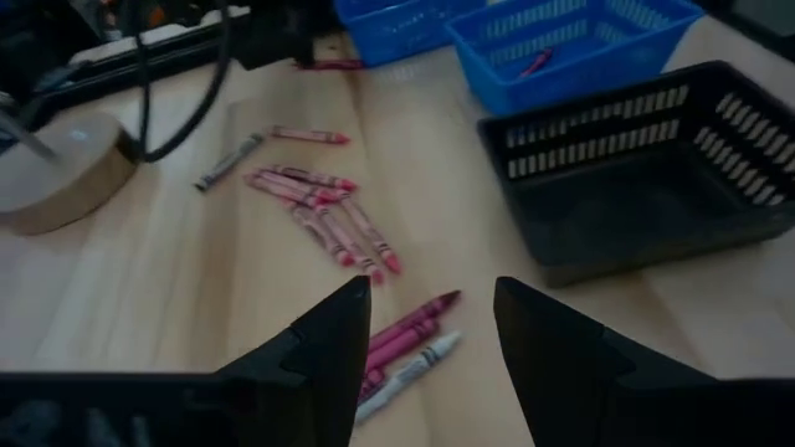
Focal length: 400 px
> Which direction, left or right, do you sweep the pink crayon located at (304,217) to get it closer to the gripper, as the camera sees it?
right
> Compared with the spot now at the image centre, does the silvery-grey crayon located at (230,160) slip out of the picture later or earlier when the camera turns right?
earlier
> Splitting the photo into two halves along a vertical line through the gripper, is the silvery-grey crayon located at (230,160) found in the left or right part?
left
